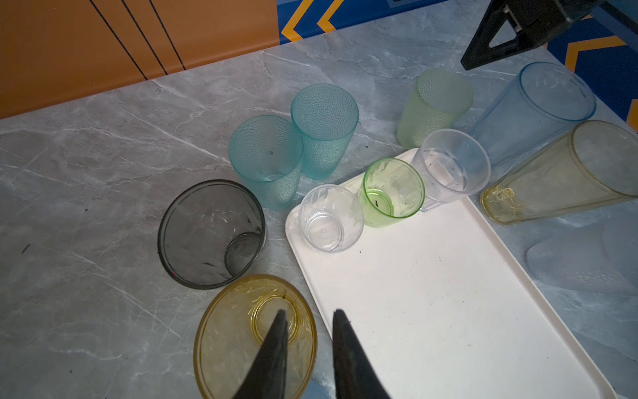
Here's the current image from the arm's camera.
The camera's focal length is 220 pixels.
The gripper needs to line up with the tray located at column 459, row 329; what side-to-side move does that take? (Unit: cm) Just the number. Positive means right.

+19.2

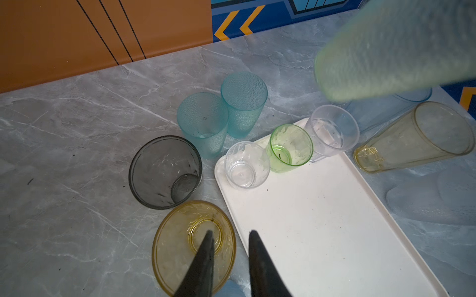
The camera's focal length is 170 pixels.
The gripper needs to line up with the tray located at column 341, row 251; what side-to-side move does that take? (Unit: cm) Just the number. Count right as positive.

+19.6

